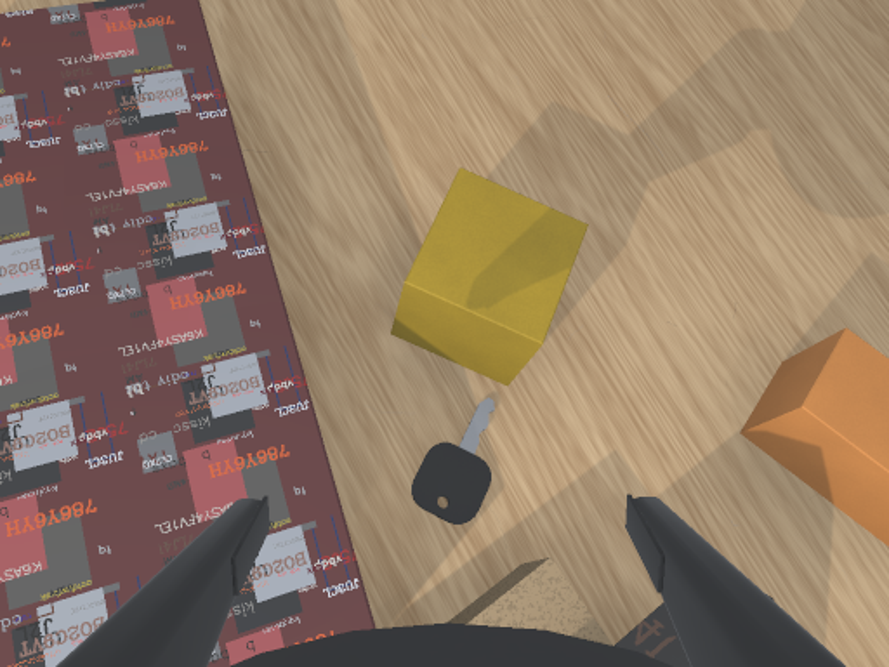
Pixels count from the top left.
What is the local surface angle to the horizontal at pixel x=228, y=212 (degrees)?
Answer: 0 degrees
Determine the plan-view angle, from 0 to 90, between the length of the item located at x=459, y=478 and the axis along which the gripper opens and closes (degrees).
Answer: 64 degrees
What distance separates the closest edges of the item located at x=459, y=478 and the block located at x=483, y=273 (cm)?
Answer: 0.8 cm
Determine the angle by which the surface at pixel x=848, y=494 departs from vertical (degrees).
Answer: 0 degrees
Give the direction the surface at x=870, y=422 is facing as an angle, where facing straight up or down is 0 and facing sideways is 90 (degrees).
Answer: 0 degrees
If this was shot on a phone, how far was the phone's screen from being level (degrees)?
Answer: 22 degrees
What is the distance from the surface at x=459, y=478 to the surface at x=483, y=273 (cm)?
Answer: 7.1 cm
